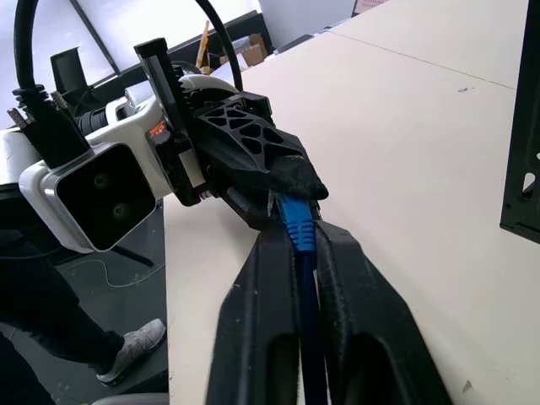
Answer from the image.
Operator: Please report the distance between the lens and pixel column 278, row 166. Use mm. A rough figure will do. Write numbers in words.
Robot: one hundred fourteen millimetres
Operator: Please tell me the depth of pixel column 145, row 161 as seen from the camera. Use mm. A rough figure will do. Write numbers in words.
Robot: one hundred seventy-four millimetres
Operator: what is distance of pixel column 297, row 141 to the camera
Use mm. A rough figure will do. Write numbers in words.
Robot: one hundred twenty-four millimetres
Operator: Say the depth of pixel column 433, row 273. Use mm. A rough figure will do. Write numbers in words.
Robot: two hundred eighteen millimetres
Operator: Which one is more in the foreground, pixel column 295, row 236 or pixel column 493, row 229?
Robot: pixel column 295, row 236
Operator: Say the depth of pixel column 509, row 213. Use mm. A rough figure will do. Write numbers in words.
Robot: two hundred thirteen millimetres
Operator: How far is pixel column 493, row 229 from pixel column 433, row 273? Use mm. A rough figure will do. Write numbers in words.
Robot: fifty-four millimetres
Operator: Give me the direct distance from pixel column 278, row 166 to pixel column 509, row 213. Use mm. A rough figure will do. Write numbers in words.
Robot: one hundred eighty-two millimetres
